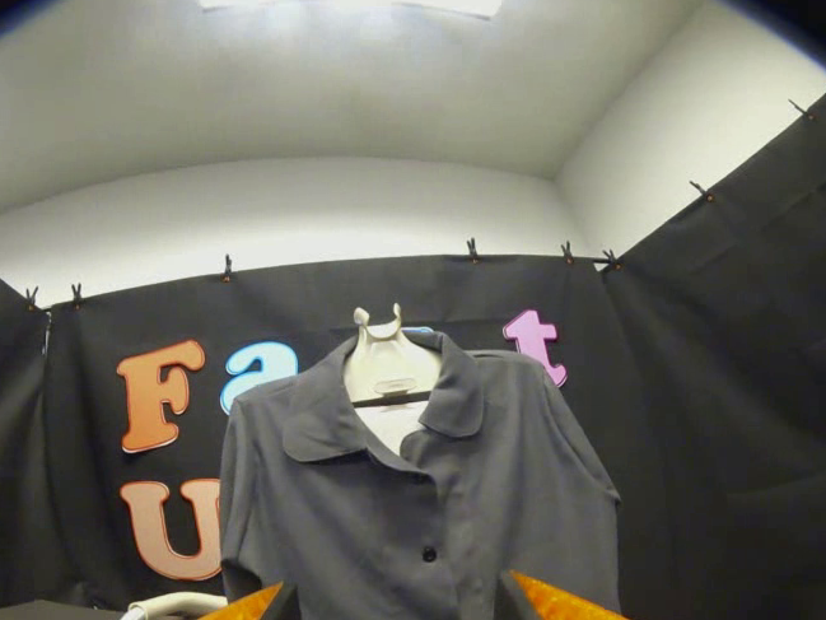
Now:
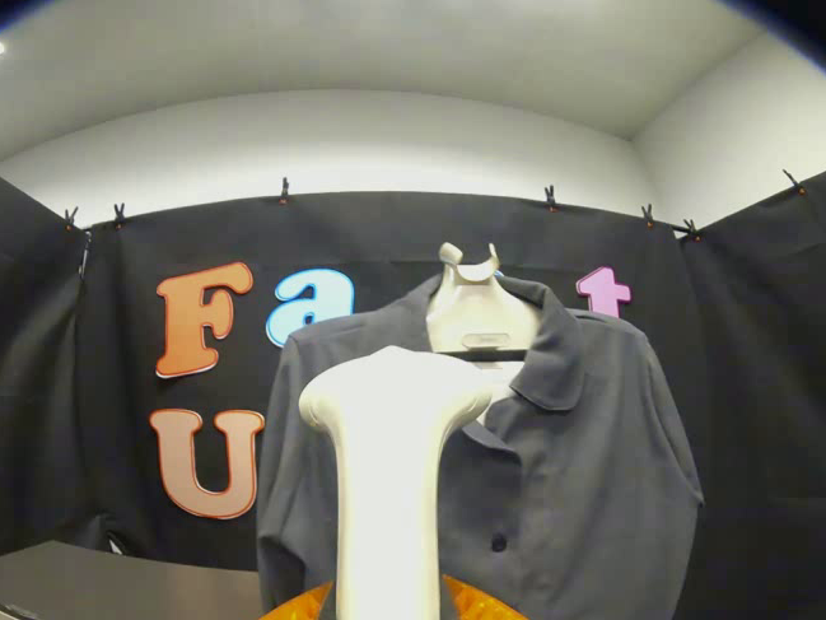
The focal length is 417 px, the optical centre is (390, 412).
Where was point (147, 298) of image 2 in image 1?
[107, 377]
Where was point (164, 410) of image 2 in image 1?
[133, 483]
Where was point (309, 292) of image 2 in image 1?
[257, 365]
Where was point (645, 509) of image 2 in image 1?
[563, 512]
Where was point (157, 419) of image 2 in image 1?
[126, 491]
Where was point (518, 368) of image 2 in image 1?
[425, 405]
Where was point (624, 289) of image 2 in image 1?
[549, 328]
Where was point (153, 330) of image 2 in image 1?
[116, 407]
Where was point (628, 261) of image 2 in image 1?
[551, 300]
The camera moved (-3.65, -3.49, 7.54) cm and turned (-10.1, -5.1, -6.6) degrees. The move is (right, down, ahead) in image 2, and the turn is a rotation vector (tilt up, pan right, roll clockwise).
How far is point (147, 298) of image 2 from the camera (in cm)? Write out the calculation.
Match in image 1: (107, 377)
Lens distortion: too large to triangulate
Estimated depth: about 104.4 cm
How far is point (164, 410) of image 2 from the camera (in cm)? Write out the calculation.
Match in image 1: (133, 483)
Lens distortion: too large to triangulate
Estimated depth: about 101.6 cm
